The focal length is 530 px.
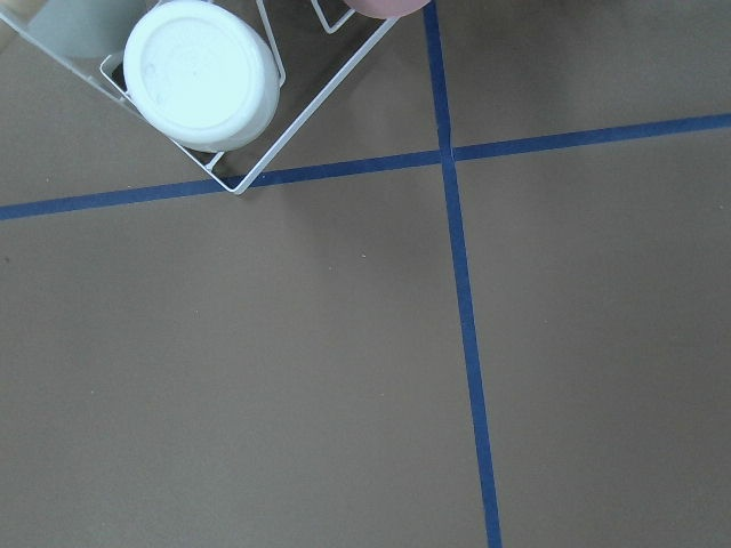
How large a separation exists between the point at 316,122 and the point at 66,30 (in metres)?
0.162

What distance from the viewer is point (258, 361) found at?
0.379 m

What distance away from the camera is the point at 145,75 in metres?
0.216

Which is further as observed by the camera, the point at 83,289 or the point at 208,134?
the point at 83,289

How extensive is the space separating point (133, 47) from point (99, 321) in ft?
0.759

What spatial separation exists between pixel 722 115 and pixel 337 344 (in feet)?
1.025

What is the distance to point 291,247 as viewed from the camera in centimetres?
37.7

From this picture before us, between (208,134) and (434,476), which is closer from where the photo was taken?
(208,134)

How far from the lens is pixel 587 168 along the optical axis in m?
0.371

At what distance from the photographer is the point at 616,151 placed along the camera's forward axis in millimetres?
370

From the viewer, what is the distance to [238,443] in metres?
0.380

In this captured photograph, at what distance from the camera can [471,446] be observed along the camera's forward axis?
1.228ft

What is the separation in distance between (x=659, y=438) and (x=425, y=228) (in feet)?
0.721

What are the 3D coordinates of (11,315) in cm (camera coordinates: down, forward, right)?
(2.8, 38.4, -25.7)

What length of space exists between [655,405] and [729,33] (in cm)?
26.5

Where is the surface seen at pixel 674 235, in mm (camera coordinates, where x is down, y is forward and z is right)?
(-29, 369, 215)

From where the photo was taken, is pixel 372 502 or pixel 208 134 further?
pixel 372 502

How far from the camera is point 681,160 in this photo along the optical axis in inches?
14.52

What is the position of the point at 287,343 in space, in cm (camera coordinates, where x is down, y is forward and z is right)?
(4.7, 37.8, -5.6)

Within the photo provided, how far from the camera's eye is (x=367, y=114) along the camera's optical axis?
0.375 metres

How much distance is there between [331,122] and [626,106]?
20.6 cm
